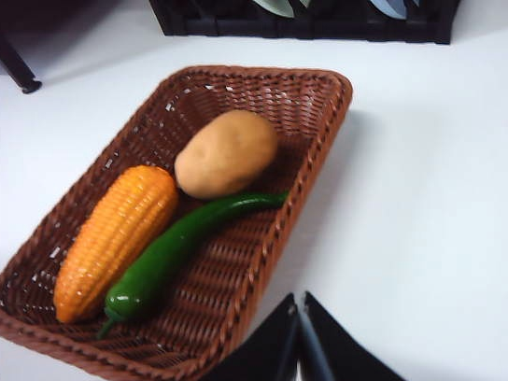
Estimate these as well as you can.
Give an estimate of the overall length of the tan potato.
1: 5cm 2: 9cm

2: 9cm

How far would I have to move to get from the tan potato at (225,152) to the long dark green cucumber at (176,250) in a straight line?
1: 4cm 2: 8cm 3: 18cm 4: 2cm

2: 8cm

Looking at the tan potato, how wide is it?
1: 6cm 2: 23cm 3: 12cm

1: 6cm

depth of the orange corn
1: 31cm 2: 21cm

1: 31cm

